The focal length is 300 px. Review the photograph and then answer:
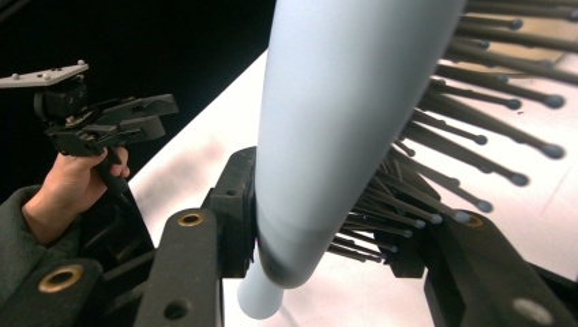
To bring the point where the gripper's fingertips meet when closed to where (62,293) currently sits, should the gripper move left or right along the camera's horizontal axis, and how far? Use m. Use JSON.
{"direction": "left", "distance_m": 0.050}

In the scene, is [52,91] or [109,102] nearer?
[52,91]

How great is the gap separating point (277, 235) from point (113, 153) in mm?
339

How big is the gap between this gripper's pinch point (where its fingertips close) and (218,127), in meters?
0.392

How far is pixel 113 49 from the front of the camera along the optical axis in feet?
2.916

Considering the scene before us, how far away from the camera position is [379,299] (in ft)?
0.598

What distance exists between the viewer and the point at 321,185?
6.1 cm

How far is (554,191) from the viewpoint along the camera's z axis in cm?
17.1

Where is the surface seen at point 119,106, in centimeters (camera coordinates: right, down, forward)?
(-20.4, -6.8, 35.5)

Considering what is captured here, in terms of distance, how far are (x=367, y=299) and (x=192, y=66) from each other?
106.0 cm

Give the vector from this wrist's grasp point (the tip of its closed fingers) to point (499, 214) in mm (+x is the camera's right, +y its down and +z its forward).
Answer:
(119, 25, 66)

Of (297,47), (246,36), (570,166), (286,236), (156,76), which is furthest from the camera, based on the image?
(246,36)

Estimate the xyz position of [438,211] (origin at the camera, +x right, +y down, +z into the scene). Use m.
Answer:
(0.038, 0.012, 0.075)

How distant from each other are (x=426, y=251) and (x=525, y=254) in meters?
0.126

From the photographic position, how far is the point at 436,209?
0.075m

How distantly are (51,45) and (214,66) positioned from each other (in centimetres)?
49.1

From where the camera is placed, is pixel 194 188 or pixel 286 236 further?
pixel 194 188

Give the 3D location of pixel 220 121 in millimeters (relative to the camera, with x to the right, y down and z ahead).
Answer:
(-113, -68, 489)

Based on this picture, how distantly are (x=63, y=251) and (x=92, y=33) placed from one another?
28.95 inches

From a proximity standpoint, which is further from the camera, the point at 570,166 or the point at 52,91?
the point at 52,91

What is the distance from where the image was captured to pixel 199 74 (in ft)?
3.588

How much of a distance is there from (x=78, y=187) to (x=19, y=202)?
0.072 meters

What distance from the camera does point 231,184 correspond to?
83 millimetres

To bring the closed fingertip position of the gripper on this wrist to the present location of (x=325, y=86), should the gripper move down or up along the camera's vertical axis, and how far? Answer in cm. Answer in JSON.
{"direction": "up", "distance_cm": 1.9}

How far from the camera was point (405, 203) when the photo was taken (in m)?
0.075

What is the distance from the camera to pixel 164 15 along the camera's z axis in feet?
3.131

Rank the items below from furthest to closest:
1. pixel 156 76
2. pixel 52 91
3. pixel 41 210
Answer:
pixel 156 76 → pixel 41 210 → pixel 52 91
